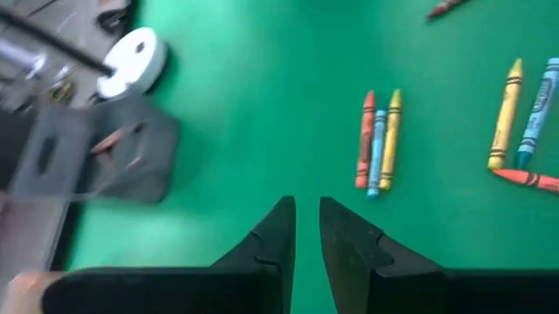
Question: how far from the teal crayon @ 377,144 are the gripper tips right now
Roughly is fine.
Answer: About 16 cm.

Question: how far from the red crayon @ 362,179 are the gripper tips right now
Roughly is fine.
Answer: About 14 cm.

Question: how far from the yellow crayon @ 505,118 are the gripper tips right now
Roughly is fine.
Answer: About 19 cm.

